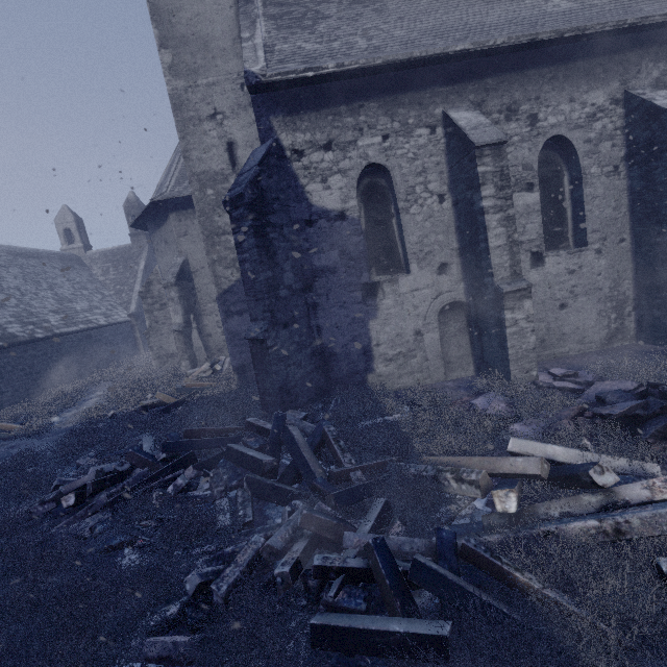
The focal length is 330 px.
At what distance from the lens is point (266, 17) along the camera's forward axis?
8.49 meters

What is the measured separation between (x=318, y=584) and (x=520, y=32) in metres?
10.6

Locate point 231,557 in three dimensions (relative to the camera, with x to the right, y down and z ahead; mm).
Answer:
(-1172, 2579, 3848)

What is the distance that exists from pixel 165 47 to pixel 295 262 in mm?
7456

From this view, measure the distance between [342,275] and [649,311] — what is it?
7.60 meters

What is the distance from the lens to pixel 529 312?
22.2 feet

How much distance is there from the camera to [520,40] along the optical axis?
271 inches

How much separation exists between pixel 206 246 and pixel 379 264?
5251 mm

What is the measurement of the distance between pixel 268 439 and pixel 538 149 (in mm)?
8792

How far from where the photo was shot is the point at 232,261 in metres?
10.0

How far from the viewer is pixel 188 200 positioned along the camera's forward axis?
1359 cm

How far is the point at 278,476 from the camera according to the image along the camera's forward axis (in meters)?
5.31

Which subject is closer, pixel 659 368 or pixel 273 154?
pixel 659 368

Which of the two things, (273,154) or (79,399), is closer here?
(273,154)

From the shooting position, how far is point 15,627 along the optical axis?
3250 mm

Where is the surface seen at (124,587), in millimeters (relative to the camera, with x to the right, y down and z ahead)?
(-2222, 2699, 3547)

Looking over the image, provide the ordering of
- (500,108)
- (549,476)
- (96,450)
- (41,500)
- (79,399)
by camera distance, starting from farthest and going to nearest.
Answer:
(79,399) > (500,108) > (96,450) > (41,500) > (549,476)

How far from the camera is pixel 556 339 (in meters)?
8.47

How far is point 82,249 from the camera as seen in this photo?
93.0ft

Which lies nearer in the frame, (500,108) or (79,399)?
(500,108)

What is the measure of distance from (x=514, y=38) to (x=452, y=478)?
8633 millimetres

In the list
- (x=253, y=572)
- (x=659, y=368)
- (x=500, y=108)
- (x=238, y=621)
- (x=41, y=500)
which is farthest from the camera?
(x=500, y=108)

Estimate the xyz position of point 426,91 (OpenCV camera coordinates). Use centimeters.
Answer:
(208, -541, 745)
